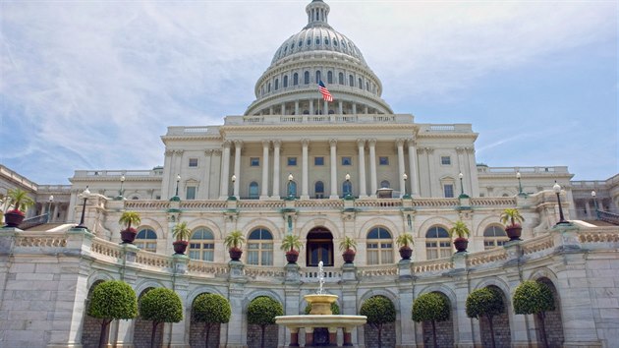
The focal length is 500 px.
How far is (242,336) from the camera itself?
110 feet

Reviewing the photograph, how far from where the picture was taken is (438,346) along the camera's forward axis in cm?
3309

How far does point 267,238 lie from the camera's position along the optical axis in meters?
45.4

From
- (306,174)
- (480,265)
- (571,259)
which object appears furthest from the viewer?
(306,174)

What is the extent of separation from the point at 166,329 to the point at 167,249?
510 inches

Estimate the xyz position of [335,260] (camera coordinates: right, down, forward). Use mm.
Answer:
(2289, 7558, 43938)

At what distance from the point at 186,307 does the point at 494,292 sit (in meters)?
19.3

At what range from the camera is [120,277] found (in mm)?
29359

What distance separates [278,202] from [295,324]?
23.0 metres

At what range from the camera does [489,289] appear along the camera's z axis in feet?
96.1

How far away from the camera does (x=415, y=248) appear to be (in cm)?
4388

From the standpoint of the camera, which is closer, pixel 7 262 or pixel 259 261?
pixel 7 262

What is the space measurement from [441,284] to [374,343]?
21.6 ft

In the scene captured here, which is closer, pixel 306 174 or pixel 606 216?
pixel 606 216

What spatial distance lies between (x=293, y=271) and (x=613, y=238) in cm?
2015

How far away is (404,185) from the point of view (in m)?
72.1

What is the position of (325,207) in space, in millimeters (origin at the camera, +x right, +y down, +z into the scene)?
(1503, 3143, 46344)

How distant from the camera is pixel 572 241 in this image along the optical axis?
24.7 m

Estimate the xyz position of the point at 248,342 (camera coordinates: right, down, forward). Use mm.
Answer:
(-4278, 11738, 34812)

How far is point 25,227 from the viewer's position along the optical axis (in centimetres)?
4759

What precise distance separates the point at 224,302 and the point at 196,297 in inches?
102

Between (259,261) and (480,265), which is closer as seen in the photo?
(480,265)

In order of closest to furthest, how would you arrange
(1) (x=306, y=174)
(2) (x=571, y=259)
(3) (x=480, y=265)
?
1. (2) (x=571, y=259)
2. (3) (x=480, y=265)
3. (1) (x=306, y=174)
